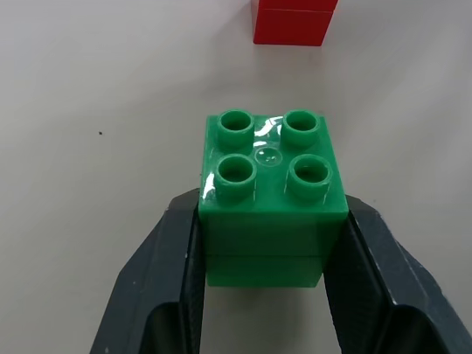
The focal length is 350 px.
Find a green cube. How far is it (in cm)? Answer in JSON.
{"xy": [274, 201], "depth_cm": 7.7}
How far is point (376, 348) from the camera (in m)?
0.063
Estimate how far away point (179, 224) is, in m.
0.073
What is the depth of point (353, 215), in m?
0.076
